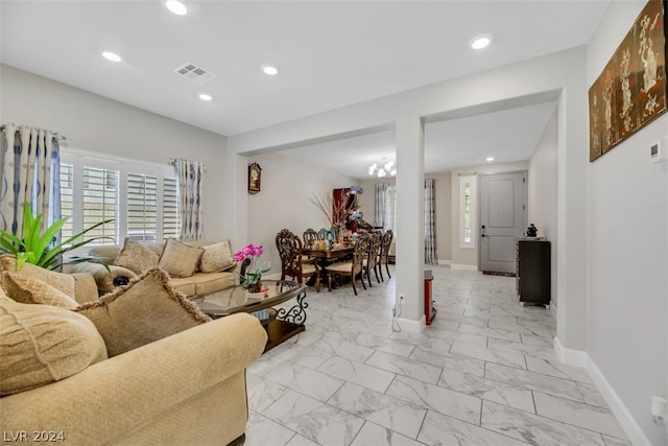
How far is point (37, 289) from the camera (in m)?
0.96
